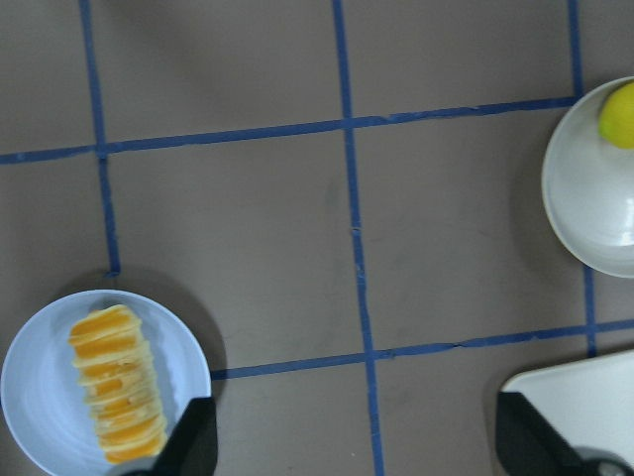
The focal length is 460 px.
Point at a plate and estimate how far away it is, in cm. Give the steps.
Position in the image: (586, 173)
Opposite edges: (587, 94), (587, 264)
Size in the image = 264 - 94 = 170 px
Actual size ≈ 16.6 cm
Depth = focal length · actual size / size in the image = 460 · 16.6 / 170 = 44.9 cm
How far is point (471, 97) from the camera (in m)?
0.460
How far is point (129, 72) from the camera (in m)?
0.443
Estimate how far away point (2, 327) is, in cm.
45.6
